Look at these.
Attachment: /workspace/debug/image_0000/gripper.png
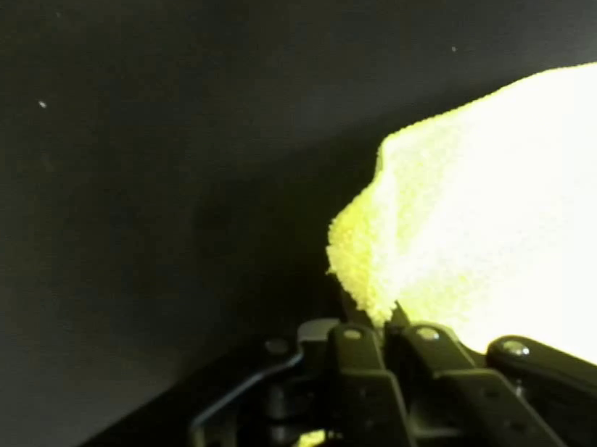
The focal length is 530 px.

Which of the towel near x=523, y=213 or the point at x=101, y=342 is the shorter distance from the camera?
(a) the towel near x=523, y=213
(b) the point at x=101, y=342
(b)
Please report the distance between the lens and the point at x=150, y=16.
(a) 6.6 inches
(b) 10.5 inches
(a)
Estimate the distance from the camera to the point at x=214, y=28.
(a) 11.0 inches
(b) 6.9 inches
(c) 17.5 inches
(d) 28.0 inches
(b)
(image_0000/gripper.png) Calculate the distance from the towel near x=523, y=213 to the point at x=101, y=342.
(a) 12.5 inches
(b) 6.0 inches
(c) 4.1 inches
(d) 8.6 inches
(b)
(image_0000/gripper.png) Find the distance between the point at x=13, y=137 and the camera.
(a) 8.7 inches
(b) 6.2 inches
(b)
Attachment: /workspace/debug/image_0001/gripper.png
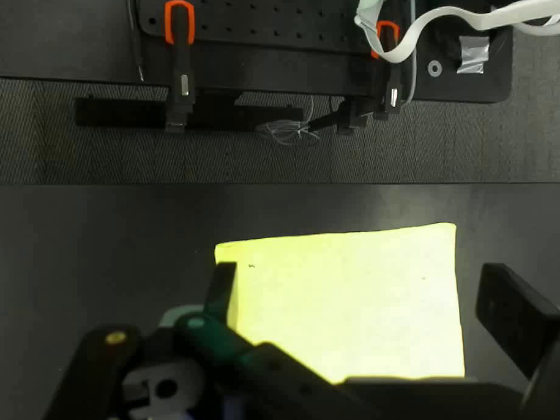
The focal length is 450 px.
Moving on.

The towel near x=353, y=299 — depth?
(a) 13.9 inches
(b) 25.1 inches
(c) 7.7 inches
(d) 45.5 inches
(b)
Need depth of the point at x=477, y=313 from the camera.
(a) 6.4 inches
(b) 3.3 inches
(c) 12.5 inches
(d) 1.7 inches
(a)
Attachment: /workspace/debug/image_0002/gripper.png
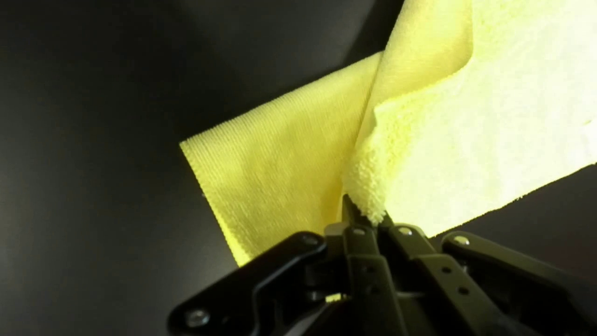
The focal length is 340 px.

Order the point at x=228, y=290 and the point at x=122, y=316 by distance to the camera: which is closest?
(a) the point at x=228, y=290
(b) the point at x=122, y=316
(a)
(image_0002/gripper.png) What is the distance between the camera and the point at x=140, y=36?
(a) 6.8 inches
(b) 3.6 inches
(a)
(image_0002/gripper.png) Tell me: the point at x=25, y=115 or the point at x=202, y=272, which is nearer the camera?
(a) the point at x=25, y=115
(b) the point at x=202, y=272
(a)
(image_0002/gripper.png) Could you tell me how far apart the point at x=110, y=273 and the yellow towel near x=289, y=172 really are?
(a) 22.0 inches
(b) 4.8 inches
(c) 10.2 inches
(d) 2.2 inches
(b)
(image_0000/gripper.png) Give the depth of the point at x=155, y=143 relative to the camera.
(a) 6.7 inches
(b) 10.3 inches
(a)
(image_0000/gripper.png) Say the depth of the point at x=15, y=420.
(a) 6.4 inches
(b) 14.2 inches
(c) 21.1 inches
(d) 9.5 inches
(a)
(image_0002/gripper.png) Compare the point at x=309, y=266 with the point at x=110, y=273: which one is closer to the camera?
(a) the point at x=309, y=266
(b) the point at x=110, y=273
(a)
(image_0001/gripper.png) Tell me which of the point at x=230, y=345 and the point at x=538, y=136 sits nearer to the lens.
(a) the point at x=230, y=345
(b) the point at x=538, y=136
(a)
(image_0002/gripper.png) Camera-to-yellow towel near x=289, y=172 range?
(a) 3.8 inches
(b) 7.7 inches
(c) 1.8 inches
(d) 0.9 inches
(b)
